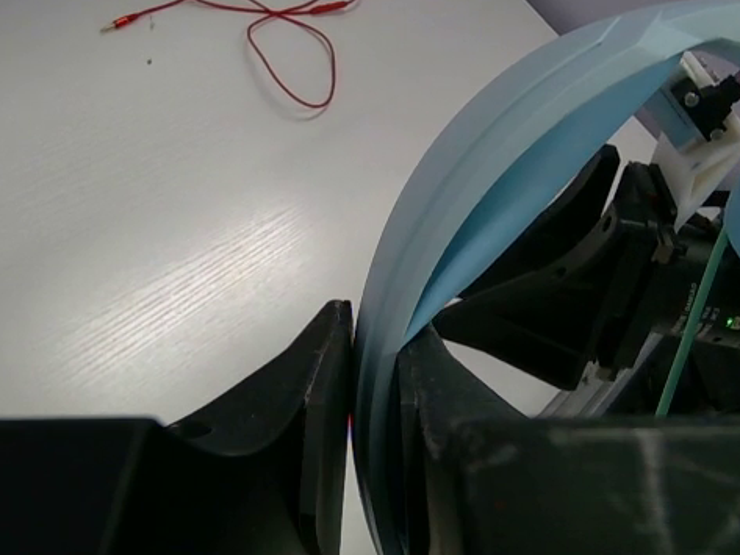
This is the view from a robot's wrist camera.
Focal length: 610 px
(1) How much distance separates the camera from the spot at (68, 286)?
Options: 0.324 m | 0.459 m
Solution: 0.459 m
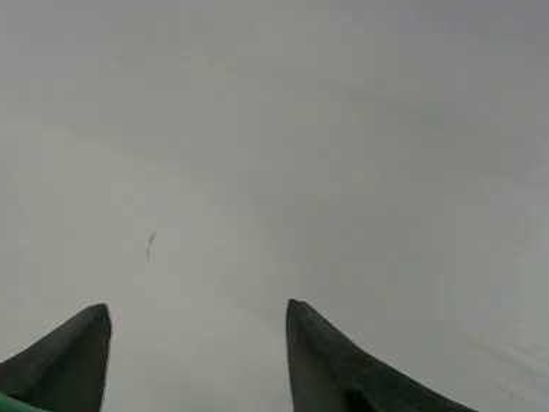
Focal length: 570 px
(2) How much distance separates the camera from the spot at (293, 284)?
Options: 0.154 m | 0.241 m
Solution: 0.241 m
